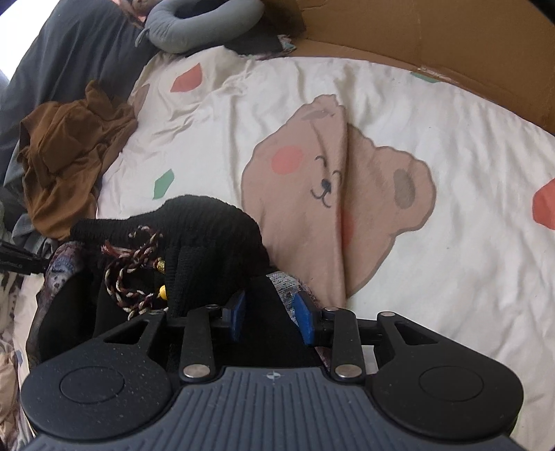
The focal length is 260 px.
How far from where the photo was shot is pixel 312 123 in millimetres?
259

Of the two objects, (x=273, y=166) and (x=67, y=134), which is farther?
(x=67, y=134)

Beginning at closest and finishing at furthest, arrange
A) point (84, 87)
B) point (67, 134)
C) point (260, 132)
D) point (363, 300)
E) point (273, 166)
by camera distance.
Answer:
point (363, 300) < point (273, 166) < point (260, 132) < point (67, 134) < point (84, 87)

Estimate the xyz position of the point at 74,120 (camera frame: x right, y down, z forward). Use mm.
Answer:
(-418, -238, 374)

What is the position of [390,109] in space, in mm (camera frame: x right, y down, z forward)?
(122, -135, 235)

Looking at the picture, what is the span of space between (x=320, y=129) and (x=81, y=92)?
0.615m

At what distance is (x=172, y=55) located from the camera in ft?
1.517

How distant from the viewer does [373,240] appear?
18.0 centimetres

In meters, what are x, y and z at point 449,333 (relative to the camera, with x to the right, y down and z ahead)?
(0.110, 0.063, 0.130)

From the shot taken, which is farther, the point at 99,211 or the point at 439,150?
the point at 99,211

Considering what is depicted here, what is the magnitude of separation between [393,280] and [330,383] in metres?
0.127

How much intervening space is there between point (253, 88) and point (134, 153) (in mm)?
238

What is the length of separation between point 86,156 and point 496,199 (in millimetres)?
630

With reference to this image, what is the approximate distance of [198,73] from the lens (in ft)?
1.279

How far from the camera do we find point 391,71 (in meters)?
0.265

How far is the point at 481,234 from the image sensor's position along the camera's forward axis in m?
0.147

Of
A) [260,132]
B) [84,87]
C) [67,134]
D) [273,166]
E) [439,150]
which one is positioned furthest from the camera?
[84,87]

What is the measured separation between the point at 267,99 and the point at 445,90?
0.770 feet

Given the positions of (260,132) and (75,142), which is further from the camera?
(75,142)

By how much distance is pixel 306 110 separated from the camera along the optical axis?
27.6cm

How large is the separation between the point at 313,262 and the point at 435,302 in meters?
0.093

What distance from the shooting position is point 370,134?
0.749 ft

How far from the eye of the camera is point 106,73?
1.419 feet
